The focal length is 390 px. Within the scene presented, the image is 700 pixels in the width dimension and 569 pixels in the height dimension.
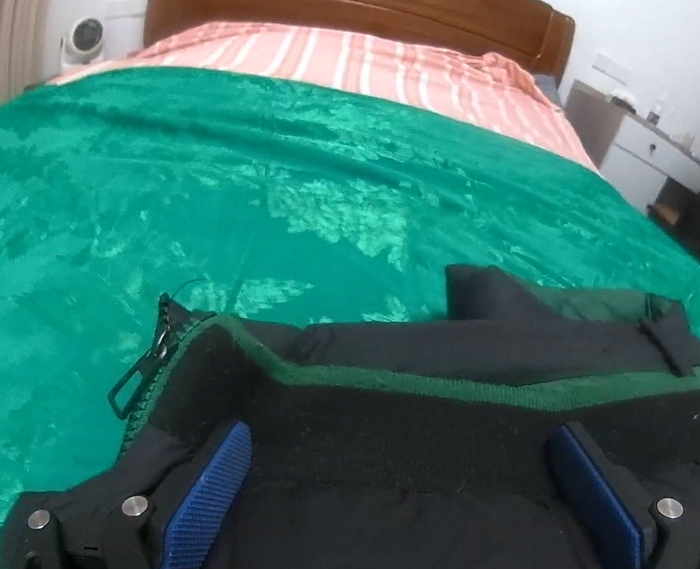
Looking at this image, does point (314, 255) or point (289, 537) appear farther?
point (314, 255)

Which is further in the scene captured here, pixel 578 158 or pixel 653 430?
pixel 578 158

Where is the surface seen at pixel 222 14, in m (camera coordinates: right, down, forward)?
(-0.595, -1.186, 1.325)

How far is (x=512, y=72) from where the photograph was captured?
1.344 meters

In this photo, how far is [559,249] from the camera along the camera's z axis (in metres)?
0.380

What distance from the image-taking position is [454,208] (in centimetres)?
39.2

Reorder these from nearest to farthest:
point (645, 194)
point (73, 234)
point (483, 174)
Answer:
1. point (73, 234)
2. point (483, 174)
3. point (645, 194)

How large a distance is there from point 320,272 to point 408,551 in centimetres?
20.2

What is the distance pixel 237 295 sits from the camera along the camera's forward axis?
227 millimetres

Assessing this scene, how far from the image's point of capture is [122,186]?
292 mm

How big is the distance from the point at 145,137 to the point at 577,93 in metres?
1.960

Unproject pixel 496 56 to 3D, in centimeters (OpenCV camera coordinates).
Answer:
(58.0, -98.8, 134.9)

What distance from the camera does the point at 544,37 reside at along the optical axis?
1.352 m

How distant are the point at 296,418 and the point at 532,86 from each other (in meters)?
1.680

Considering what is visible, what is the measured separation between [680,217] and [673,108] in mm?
968

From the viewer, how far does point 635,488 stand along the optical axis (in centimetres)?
6.1

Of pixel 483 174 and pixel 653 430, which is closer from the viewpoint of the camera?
pixel 653 430

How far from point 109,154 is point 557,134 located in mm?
1369

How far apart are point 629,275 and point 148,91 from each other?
79.5cm

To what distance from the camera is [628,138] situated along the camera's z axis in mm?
1256

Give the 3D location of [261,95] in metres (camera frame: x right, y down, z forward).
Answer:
(-0.163, -0.333, 0.613)

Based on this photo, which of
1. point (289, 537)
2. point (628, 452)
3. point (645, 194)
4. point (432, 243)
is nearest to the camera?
point (289, 537)

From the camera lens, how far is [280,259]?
262 millimetres
